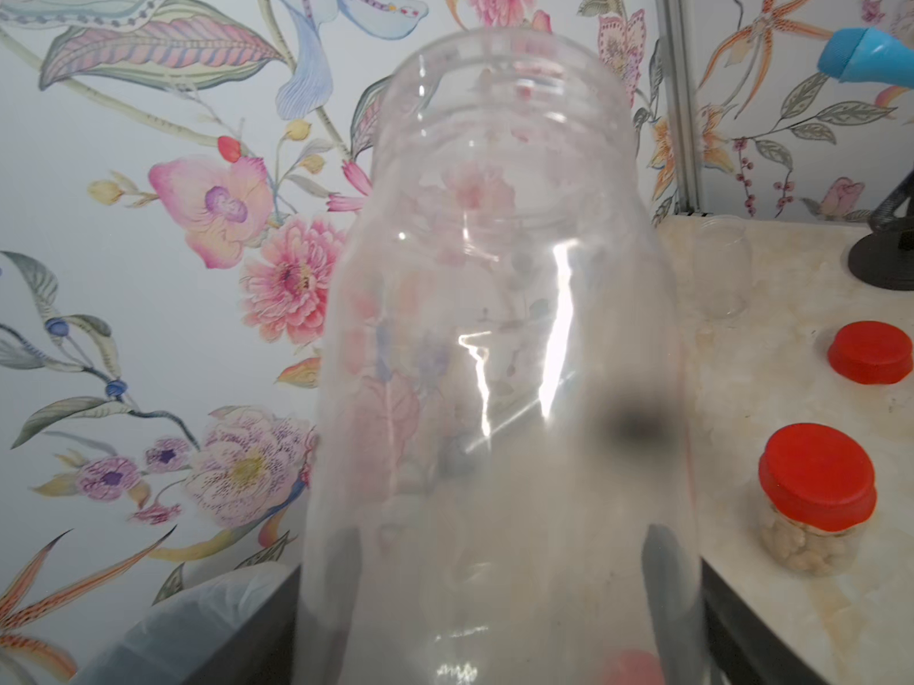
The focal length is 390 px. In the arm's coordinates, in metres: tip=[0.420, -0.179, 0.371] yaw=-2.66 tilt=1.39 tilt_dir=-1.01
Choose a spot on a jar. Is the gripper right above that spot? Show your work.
Jar: pixel (816, 506)
Where the gripper would land: (506, 549)
Error right in the image ≈ 0.143 m
Error up in the image ≈ 0.100 m
Image right, in the arm's axes = (cos(yaw), sin(yaw)) = (cos(-2.66), sin(-2.66)) = (-0.886, -0.463)
Image up, in the arm's axes = (-sin(yaw), cos(yaw)) = (0.463, -0.886)
Move = error right * image right + error up * image up = 0.143 * (-0.886, -0.463) + 0.100 * (0.463, -0.886) = (-0.080, -0.155) m
New position = tip + move = (0.420, -0.179) + (-0.080, -0.155) = (0.340, -0.334) m
Distance to move = sqrt((-0.080)^2 + (-0.155)^2) = 0.174 m
Lined up (within 0.02 m)? 0.174 >= 0.02, so no
